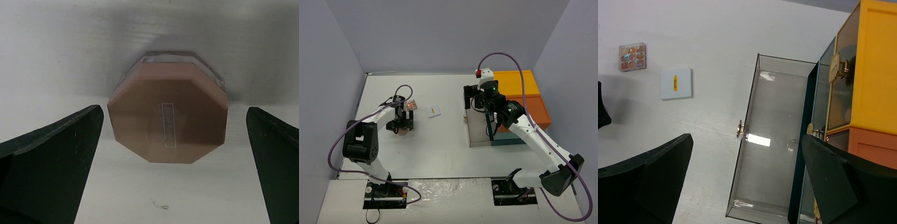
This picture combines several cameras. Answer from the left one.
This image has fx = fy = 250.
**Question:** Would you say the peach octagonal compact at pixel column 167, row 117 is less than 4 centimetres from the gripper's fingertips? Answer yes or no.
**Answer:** yes

